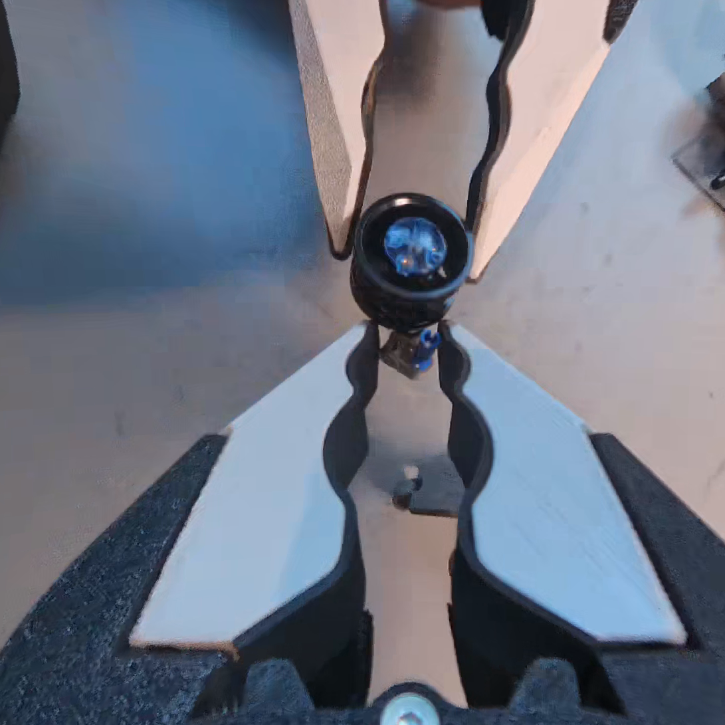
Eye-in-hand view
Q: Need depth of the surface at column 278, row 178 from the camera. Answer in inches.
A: around 8.2 inches
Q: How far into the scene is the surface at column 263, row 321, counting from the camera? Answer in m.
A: around 0.190 metres
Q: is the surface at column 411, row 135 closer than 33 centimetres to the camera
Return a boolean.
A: true
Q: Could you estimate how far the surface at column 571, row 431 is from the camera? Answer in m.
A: around 0.091 metres
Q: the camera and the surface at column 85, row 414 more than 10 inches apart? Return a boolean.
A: false
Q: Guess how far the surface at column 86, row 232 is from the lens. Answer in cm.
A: around 19.8 centimetres
